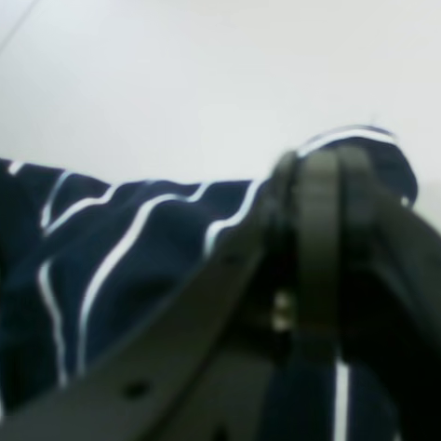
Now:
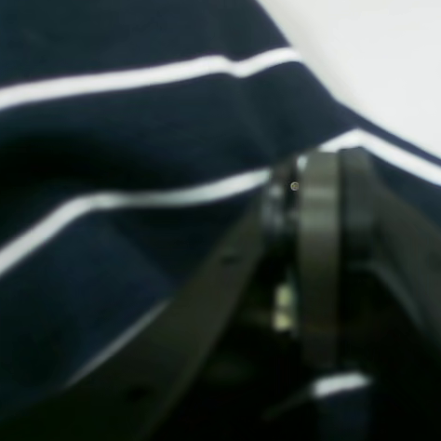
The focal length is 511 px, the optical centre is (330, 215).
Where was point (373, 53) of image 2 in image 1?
out of view
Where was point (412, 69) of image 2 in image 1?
out of view
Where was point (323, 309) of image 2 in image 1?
on the gripper
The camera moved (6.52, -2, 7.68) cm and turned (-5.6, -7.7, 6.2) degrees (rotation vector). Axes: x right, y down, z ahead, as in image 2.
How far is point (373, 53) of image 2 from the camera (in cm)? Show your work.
Same point in image 1: out of view, so can't triangulate
Depth ~ 13.8 cm
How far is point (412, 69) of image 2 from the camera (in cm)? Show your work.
Same point in image 1: out of view, so can't triangulate
Depth ~ 13.4 cm
